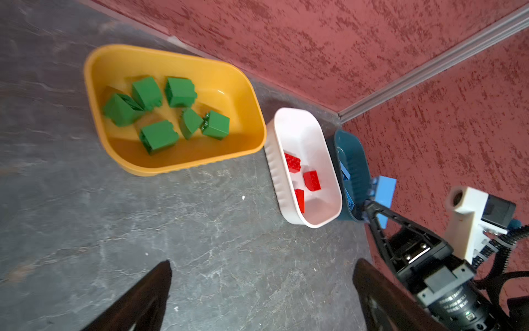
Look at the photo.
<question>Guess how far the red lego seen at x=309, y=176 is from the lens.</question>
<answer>458 millimeters</answer>
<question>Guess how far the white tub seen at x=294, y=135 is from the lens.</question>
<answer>499 millimeters</answer>
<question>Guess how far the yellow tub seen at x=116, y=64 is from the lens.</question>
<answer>249 millimeters</answer>
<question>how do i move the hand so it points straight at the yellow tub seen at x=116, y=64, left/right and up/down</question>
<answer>192 millimeters to the left / 87 millimeters up</answer>
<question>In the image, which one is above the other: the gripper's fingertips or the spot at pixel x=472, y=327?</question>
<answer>the gripper's fingertips</answer>
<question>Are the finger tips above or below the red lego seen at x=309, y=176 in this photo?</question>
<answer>below</answer>
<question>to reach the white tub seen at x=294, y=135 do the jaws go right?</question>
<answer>yes</answer>
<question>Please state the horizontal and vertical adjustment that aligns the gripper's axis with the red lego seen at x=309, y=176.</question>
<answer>121 millimeters to the right / 142 millimeters down</answer>
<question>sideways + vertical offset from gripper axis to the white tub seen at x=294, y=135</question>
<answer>93 millimeters to the right / 70 millimeters down</answer>
